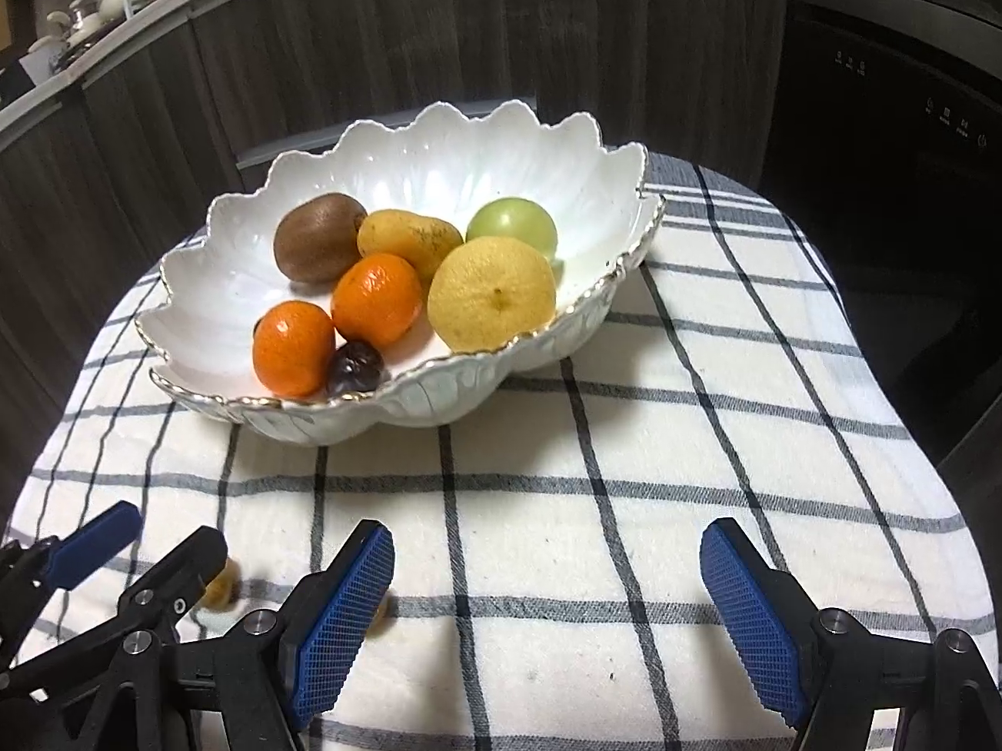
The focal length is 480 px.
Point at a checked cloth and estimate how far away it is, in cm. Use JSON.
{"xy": [549, 698], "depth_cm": 13.3}
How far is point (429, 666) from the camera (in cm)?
14.1
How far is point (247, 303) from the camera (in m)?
0.25
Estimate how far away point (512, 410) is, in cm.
21.1
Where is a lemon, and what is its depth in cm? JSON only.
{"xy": [494, 288], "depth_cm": 17.1}
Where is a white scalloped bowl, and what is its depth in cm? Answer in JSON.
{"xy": [447, 163], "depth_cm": 30.8}
